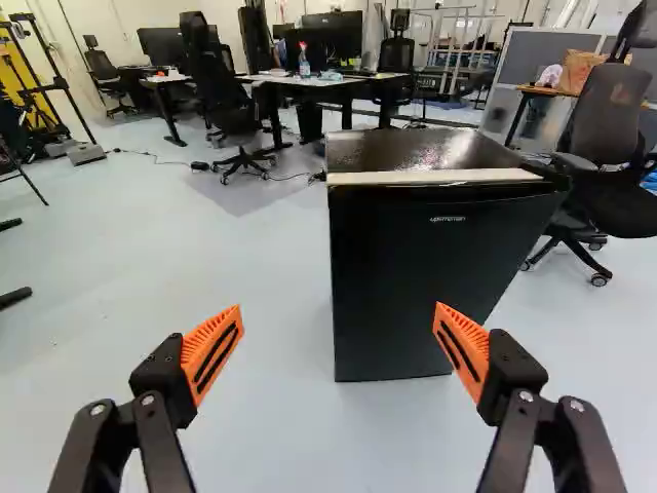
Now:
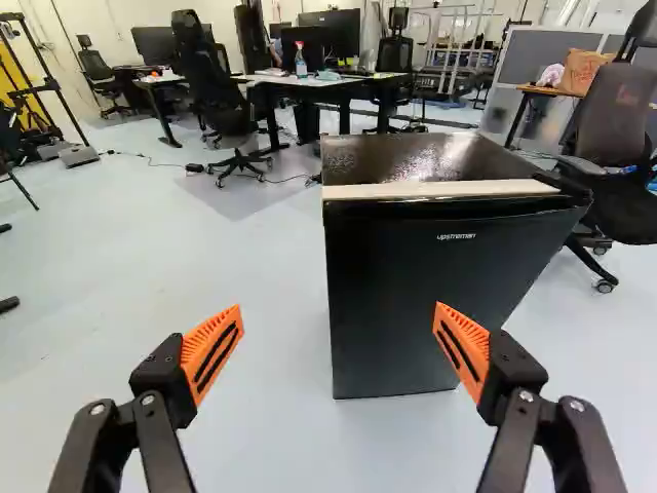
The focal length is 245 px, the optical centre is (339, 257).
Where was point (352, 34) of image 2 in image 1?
[354, 35]
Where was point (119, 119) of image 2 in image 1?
[124, 118]
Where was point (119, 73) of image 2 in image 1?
[125, 73]
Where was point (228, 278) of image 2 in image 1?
[233, 271]
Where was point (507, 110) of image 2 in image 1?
[507, 110]
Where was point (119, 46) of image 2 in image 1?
[125, 47]
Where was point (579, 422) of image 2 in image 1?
on the gripper
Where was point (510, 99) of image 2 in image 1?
[510, 99]
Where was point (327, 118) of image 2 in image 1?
[330, 118]
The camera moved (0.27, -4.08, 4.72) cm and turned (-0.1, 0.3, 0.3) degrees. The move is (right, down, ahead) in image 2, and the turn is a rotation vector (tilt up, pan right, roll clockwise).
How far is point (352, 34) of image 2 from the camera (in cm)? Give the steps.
Match in image 1: (354, 35)
Lens distortion: small
Corrected for the turn = (354, 35) rotated by (0.1, -0.3, -0.3) degrees = (352, 34)
Shift in x = 352 - 352 = 0 px, too small to triangulate
Estimated depth ≈ 181.5 cm
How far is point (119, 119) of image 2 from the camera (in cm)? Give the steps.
Match in image 1: (124, 118)
Lens distortion: small
Corrected for the turn = (124, 118) rotated by (0.1, -0.3, -0.3) degrees = (121, 118)
Shift in x = 121 - 119 = 2 px, too small to triangulate
Estimated depth ≈ 450.0 cm
